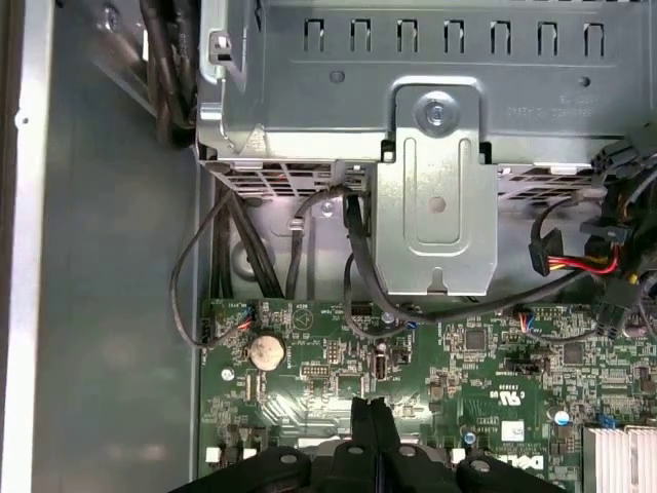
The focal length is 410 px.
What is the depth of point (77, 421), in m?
0.129
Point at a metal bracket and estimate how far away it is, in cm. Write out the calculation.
Location: (434, 194)
Edge pixels: (434, 85), (434, 292)
Size in the image = 292 - 85 = 207 px
Actual size ≈ 8.3 cm
Distance from the camera = focal length · actual size / size in the image = 410 · 8.3 / 207 = 16.4 cm
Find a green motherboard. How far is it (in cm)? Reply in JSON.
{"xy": [468, 385], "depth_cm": 24.2}
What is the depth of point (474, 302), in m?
0.246
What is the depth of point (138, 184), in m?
0.169
